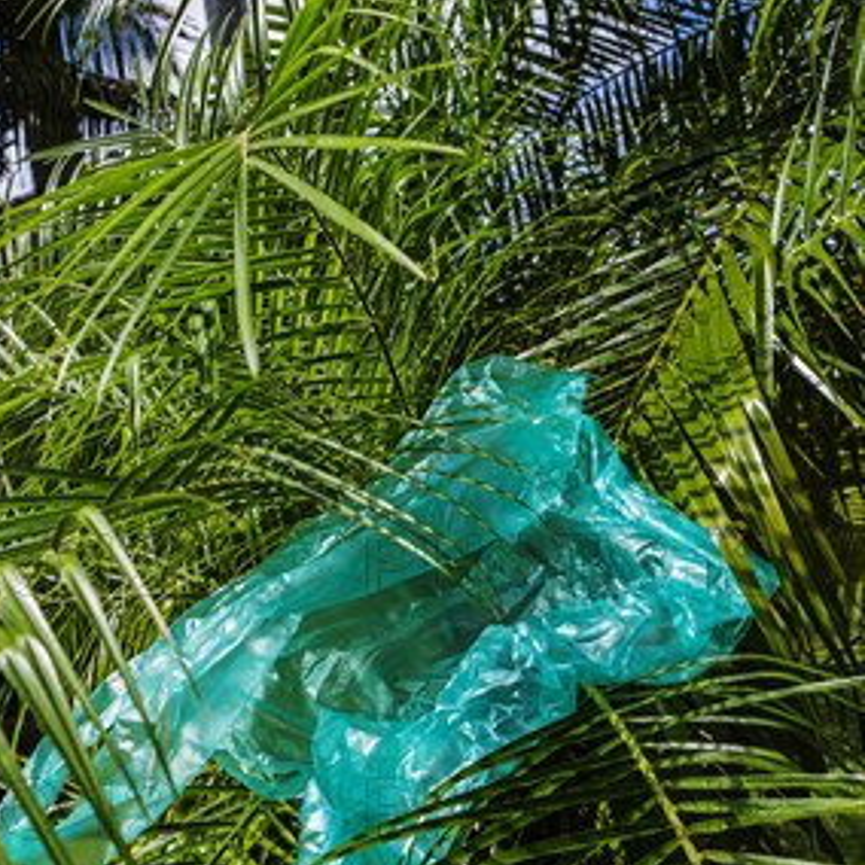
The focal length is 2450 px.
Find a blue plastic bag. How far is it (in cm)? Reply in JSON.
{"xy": [406, 638], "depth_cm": 219.2}
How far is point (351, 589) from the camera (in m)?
2.205
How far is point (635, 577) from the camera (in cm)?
216.7
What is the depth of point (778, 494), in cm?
232.5
